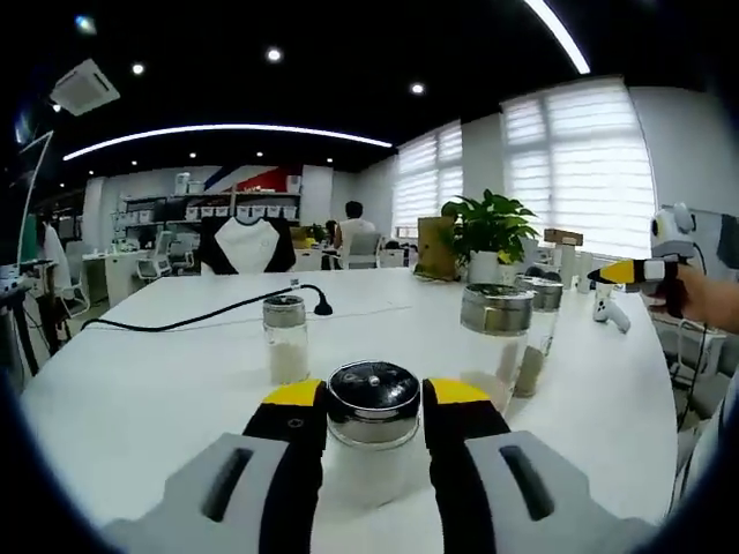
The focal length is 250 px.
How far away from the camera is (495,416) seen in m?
0.067

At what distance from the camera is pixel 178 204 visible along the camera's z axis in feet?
8.027

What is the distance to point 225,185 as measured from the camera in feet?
13.364

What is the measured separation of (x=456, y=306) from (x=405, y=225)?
11.835 ft

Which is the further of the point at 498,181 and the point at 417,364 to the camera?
the point at 498,181

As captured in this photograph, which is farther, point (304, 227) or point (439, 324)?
point (304, 227)

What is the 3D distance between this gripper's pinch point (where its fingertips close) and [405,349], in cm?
21.9

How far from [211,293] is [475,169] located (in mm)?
2971

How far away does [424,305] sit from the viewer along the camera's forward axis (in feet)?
1.872

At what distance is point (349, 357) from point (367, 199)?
5126 millimetres

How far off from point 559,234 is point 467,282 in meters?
1.020

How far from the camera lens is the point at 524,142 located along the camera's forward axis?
1.987 metres

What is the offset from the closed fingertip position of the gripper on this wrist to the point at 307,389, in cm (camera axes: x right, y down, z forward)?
(-2.8, 0.1, -2.8)

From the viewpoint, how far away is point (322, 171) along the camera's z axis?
193.04 inches

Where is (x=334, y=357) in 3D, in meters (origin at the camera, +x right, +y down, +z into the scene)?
(-0.056, 0.107, 0.297)

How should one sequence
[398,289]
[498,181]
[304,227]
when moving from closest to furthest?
1. [398,289]
2. [498,181]
3. [304,227]

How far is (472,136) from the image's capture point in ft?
8.401

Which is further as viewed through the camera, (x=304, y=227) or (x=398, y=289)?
(x=304, y=227)

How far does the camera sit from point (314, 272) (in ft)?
3.309

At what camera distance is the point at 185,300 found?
1.495 feet

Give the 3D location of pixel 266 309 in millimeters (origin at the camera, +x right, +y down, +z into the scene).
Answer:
(-109, 35, 218)

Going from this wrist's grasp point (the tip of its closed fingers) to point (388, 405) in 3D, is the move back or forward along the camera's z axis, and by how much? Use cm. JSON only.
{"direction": "back", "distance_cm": 3.5}

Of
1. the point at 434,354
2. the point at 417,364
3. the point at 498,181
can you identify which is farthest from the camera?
the point at 498,181

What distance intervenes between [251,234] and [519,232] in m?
1.129

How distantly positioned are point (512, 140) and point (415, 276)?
2.323 meters

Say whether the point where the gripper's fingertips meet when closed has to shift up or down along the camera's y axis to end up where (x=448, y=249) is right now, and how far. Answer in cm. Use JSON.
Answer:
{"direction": "up", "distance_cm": 14.3}

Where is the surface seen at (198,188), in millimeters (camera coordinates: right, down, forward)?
(-3601, -1717, 3667)
